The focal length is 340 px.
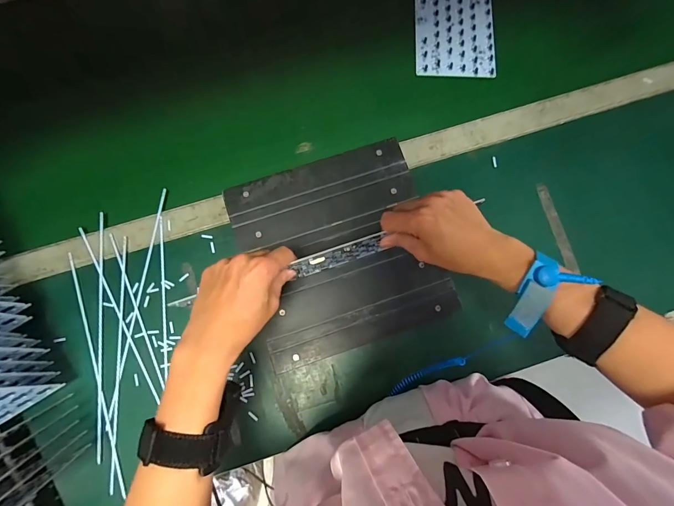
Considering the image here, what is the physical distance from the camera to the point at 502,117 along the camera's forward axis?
1.627 feet

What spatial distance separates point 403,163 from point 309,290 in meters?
0.214

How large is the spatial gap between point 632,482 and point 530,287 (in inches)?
5.17

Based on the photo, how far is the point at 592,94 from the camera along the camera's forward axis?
1.674 feet

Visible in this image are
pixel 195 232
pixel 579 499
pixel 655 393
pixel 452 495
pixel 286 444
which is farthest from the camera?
pixel 195 232

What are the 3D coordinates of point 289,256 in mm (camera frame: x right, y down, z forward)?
(-43, 3, 314)

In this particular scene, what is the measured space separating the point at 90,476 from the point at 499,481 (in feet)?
1.614

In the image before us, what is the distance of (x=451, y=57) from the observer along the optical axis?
52.4 cm

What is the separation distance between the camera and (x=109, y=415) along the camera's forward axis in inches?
16.62

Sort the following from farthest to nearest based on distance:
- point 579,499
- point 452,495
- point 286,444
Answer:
point 286,444, point 452,495, point 579,499

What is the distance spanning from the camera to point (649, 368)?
0.251 m

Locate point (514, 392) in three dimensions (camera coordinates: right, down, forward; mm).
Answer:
(186, 147, 359)

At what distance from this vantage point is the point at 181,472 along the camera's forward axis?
0.753ft

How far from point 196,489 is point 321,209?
32.0 cm

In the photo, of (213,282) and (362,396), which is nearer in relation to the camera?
(213,282)

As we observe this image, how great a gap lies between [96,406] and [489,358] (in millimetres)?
492

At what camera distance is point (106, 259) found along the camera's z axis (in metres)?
0.454

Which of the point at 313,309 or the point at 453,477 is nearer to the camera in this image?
the point at 453,477

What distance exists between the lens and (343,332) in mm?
429

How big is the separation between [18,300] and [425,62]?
2.100 feet

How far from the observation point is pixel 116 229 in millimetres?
462

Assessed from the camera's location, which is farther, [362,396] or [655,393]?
[362,396]

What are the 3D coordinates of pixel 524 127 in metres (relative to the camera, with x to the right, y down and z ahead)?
(0.272, -0.181, 0.497)
